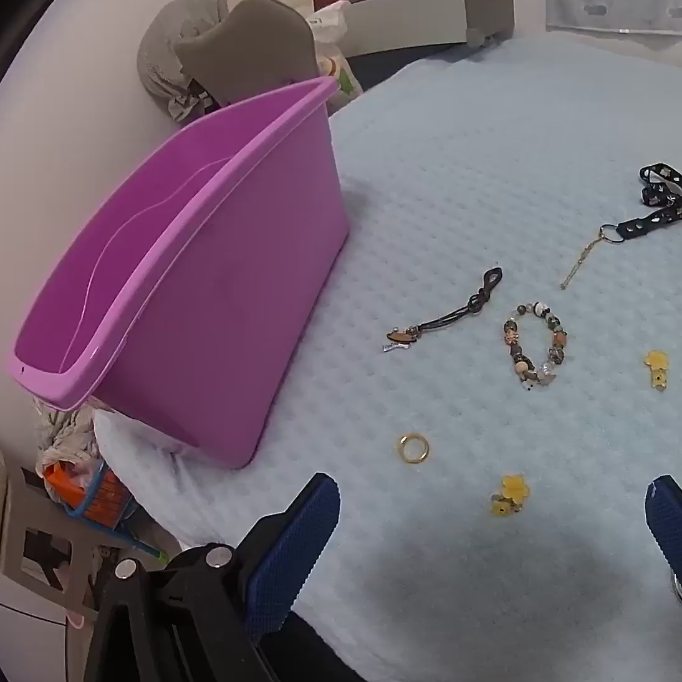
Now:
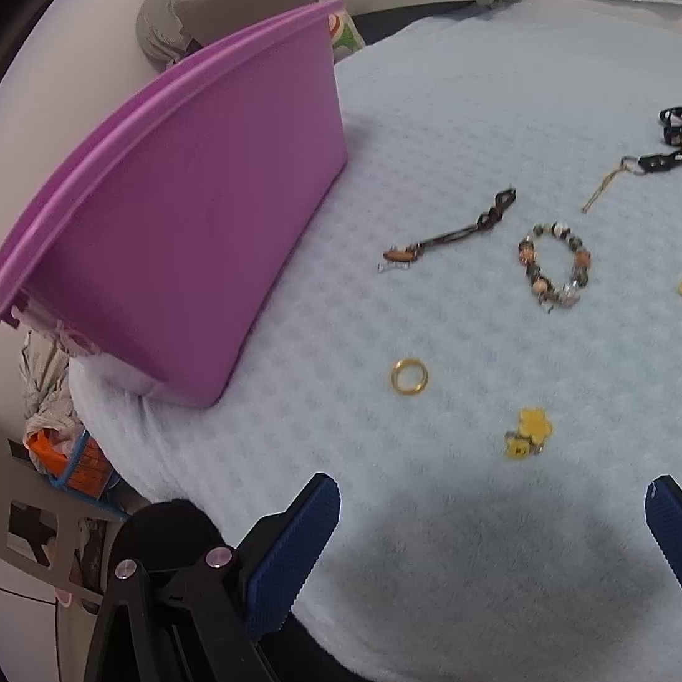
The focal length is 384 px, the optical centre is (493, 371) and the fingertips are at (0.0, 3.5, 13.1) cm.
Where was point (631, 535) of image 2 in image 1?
[591, 574]
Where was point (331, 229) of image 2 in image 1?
[338, 305]
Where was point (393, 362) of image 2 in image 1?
[398, 435]
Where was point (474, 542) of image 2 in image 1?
[466, 579]
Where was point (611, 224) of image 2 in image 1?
[586, 299]
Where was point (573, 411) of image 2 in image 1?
[545, 474]
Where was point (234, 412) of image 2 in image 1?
[264, 473]
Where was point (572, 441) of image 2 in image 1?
[545, 499]
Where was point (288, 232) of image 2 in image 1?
[300, 310]
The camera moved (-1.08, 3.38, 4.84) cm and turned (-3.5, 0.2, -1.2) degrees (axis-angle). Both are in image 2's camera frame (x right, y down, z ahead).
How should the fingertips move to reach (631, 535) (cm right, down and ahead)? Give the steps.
In image 1: (591, 574)
Lens distortion: significant, but it mostly cancels in the depth
With the camera's turn undone = (591, 574) rotated by (3.5, -0.2, 1.2) degrees = (583, 547)
Disparity in x = 583 - 631 = -48 px
Pixels from centre = 583 - 493 = 90 px
Depth = (focal length × move right - pixels from centre × move ahead) / disparity = (384 × (-1.08) - 90 × 4.84) / (-48) = (-414.72 - 435.6) / (-48) = -850.32 / (-48) = 17.7 cm
Right of the camera ≈ 7.2 cm
Down from the camera ≈ 8.6 cm
Offset = (right, down, depth) - fingertips = (7.2, 8.6, 17.7) - (0.0, 3.5, 13.1) = (7.2, 5.1, 4.6) cm
Would the fingertips close on that exact spot? no
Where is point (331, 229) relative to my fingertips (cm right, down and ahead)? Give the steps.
In image 1: (338, 305)
Lens distortion: too large to triangulate
Depth by eye ≈ 29.0 cm
Right of the camera ≈ -13.8 cm
Down from the camera ≈ -12.1 cm
Offset = (right, down, depth) - fingertips = (-13.8, -12.1, 29.0) - (0.0, 3.5, 13.1) = (-13.8, -15.6, 15.9) cm
Would the fingertips close on that exact spot? no
